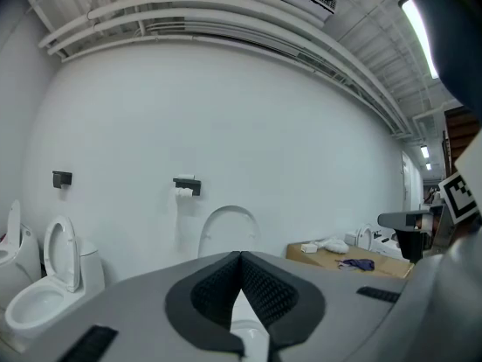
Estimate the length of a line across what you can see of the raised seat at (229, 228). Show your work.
Real size ≈ 32.5 cm
Endpoints: (201, 232), (258, 225)
Size in the image = sqrt((258 - 201)^2 + (232 - 225)^2) = 57 px
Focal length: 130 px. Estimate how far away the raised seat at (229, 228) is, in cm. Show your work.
Distance from the camera = focal length * real size / size in the image = 130 * 32.5 / 57 = 74.1 cm
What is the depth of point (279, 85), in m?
1.046
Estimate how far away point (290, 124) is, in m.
1.052
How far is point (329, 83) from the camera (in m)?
1.205
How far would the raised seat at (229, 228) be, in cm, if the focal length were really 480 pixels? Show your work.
Distance from the camera = focal length * real size / size in the image = 480 * 32.5 / 57 = 273.7 cm
